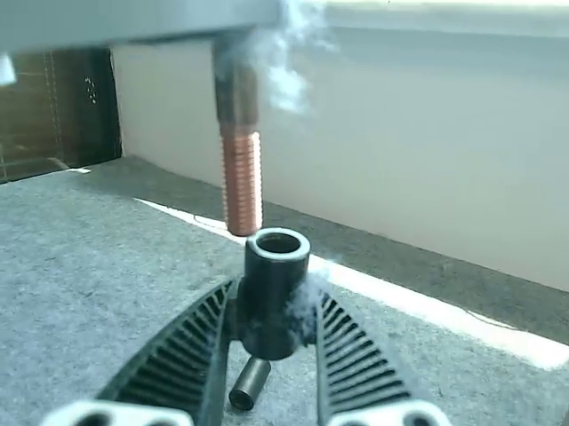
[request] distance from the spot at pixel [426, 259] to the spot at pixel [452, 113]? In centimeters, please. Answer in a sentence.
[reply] The Euclidean distance from the spot at pixel [426, 259] to the spot at pixel [452, 113] measures 16.7 centimetres.
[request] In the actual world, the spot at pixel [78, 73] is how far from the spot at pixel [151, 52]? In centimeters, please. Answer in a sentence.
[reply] The vector from the spot at pixel [78, 73] to the spot at pixel [151, 52] has a length of 14.3 centimetres.
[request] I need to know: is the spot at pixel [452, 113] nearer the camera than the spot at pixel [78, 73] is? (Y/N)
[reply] Y
